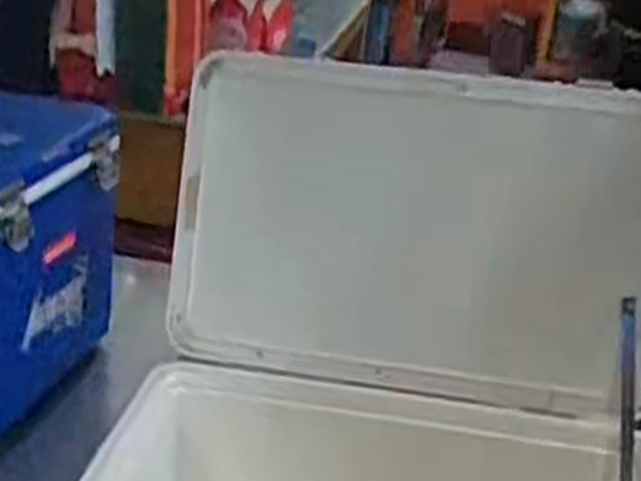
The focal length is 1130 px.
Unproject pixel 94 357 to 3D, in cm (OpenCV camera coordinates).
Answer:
(-24.8, 12.9, 123.5)

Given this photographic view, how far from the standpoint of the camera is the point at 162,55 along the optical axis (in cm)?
209.0

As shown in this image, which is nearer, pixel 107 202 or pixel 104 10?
pixel 107 202

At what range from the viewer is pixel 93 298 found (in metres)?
1.18

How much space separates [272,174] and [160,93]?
3.160 feet

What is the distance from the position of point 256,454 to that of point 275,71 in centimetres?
39.3

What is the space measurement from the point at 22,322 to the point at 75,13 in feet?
3.74

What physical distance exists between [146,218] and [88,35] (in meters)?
0.58

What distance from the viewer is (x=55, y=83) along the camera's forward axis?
91.81 inches

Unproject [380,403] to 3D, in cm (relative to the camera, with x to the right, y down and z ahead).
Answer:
(5.9, 16.1, 112.1)

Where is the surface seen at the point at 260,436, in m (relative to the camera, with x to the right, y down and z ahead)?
(-0.061, 0.201, 1.157)

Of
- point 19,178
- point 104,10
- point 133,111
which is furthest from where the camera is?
point 133,111

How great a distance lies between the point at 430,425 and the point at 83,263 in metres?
0.39

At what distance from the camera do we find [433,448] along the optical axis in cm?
113.8

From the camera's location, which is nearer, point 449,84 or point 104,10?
point 449,84

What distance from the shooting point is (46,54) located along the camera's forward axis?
228.5cm

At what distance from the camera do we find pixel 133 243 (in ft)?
8.88

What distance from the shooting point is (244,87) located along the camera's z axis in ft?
3.74

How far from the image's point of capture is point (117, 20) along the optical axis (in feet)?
6.78

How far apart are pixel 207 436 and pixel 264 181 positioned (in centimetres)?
32.3

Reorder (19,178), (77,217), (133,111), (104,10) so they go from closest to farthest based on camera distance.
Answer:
(19,178) → (77,217) → (104,10) → (133,111)

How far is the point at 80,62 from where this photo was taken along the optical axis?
2.23 meters

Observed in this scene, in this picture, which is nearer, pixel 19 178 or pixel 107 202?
pixel 19 178
